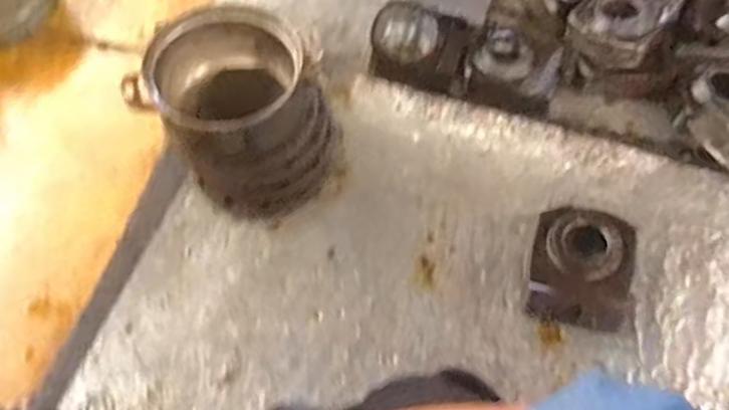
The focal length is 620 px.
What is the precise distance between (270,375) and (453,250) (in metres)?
0.388

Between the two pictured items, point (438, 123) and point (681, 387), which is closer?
point (681, 387)

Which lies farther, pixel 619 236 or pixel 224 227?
pixel 224 227

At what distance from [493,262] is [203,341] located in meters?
0.524

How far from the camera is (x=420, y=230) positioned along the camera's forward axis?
3.734ft

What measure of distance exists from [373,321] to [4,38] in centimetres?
108.1

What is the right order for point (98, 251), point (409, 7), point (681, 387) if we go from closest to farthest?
1. point (681, 387)
2. point (98, 251)
3. point (409, 7)

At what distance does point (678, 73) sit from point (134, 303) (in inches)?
45.34

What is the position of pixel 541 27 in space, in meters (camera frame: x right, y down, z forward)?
(0.397, -0.397, 1.391)

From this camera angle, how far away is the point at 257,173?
102.5cm

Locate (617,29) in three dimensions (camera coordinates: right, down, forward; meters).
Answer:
(0.522, -0.362, 1.283)

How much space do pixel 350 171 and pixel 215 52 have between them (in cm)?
32.7

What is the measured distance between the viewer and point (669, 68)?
50.21 inches

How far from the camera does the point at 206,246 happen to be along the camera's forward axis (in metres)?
1.121

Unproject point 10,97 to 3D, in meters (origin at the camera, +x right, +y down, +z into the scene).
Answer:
(-0.797, -0.241, 1.398)

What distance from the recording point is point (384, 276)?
1094 mm

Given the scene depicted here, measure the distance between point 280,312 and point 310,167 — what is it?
0.257 meters

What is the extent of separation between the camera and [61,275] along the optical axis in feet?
3.789

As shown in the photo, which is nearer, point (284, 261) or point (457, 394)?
point (457, 394)

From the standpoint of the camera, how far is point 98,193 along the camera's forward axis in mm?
1236

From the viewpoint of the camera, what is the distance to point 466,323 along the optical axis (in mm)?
1061

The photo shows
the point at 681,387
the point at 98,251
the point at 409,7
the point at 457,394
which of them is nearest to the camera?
the point at 457,394

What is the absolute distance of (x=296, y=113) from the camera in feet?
3.368
